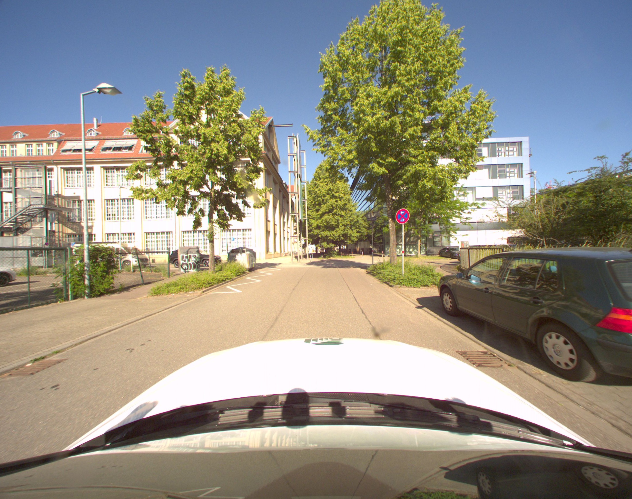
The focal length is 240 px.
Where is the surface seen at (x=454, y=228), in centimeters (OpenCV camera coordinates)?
(1648, -241, 2897)

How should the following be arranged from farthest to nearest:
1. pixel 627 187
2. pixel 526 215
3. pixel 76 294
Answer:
pixel 627 187 → pixel 526 215 → pixel 76 294

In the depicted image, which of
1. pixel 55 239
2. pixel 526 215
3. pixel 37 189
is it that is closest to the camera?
pixel 526 215

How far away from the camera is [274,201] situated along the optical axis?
45.0 metres

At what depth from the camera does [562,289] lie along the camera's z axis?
2.77 m

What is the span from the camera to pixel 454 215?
28917 mm

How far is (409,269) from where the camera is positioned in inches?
391

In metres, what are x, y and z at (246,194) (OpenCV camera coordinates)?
(-4.06, -2.91, 12.95)

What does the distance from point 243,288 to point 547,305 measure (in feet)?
30.2

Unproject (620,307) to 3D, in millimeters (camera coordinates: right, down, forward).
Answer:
(2920, 573, 2299)

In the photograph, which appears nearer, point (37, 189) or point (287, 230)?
point (37, 189)

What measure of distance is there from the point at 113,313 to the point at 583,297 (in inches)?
360

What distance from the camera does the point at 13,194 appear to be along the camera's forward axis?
106 feet

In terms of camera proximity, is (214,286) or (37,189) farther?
(37,189)

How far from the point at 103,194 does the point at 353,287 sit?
44894 millimetres

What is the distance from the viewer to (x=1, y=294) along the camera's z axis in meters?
10.3

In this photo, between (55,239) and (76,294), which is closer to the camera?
(76,294)

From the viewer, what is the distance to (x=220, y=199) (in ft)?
41.6

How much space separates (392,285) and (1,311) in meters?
12.2

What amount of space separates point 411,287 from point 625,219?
44.0 feet

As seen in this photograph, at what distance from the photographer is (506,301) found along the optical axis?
3.48 meters

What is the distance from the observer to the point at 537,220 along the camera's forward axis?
9840mm

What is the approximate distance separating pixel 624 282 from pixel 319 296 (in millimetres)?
6033
